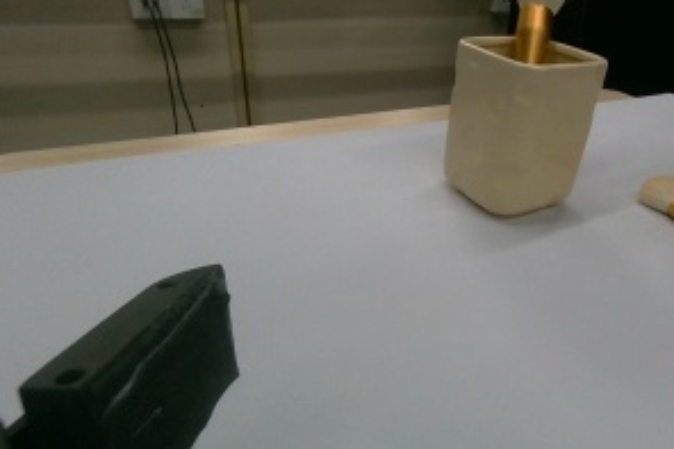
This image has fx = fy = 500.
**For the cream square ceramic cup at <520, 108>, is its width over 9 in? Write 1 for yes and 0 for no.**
0

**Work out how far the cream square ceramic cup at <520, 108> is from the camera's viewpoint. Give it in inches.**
I'd estimate 12.1 in.

